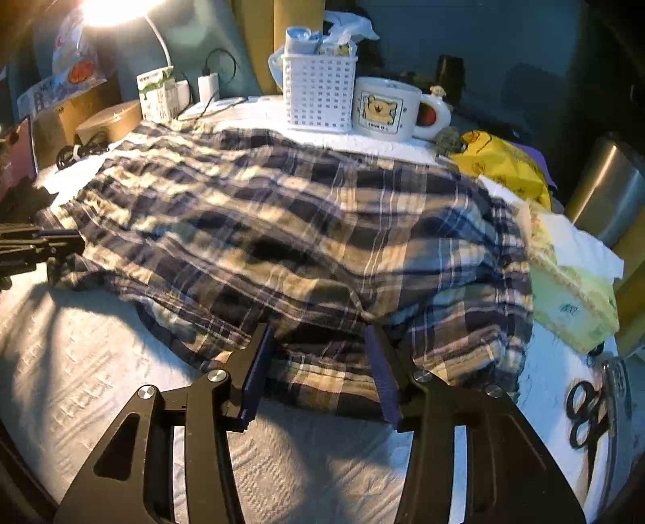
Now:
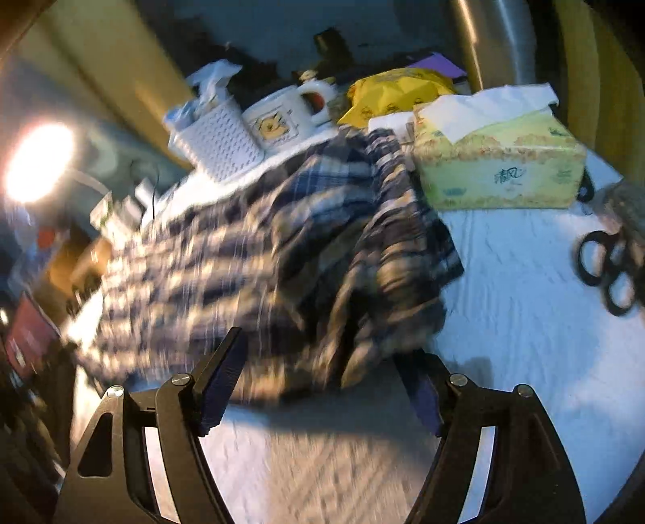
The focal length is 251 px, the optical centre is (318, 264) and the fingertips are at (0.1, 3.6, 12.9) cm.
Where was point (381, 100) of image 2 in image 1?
[498, 167]
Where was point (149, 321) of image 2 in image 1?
[163, 230]
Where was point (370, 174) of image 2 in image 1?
[494, 241]
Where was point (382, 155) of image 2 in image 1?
[507, 232]
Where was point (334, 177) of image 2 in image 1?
[475, 229]
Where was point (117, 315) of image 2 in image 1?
[115, 197]
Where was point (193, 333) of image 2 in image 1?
[232, 281]
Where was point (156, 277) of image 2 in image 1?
[187, 184]
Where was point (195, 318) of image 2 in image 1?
[235, 265]
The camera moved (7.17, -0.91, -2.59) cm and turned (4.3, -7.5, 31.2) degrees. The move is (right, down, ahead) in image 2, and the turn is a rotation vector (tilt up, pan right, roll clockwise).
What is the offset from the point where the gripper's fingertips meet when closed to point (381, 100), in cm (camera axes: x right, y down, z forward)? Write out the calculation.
Match in image 1: (498, 167)
Lens distortion: too large to triangulate
Depth ≈ 21.4 cm
Right of the camera ≈ 6.6 cm
Down from the camera ≈ -17.0 cm
From the fingertips = (right, down, depth) - fingertips = (6.6, -17.0, 21.4) - (0.1, 3.6, 12.9) = (6.5, -20.6, 8.5) cm
If I closed now, would that point be between the fingertips? no
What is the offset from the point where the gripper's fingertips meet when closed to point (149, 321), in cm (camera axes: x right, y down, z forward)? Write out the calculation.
Match in image 1: (163, 230)
Lens distortion: too large to triangulate
Depth ≈ 18.6 cm
Right of the camera ≈ -15.4 cm
Down from the camera ≈ 5.2 cm
From the fingertips = (right, down, depth) - fingertips = (-15.4, 5.2, 18.6) - (0.1, 3.6, 12.9) = (-15.5, 1.6, 5.7) cm
If I closed now, would that point be between the fingertips? no
